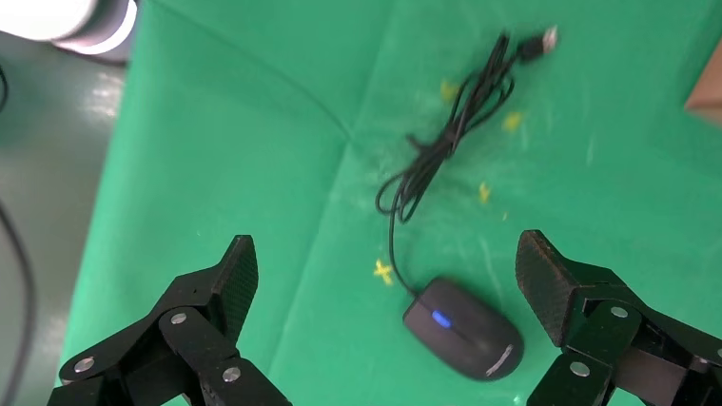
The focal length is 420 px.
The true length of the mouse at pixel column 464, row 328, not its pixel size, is 0.101 m.
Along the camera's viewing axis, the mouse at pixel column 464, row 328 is 0.321 m out.
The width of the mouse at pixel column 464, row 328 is 0.056 m.
